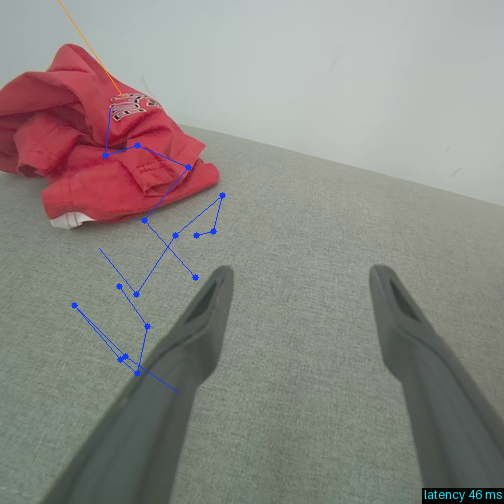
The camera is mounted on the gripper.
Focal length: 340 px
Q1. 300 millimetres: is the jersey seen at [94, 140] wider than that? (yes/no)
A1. no

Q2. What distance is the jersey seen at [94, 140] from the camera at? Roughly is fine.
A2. About 277 millimetres from the camera.

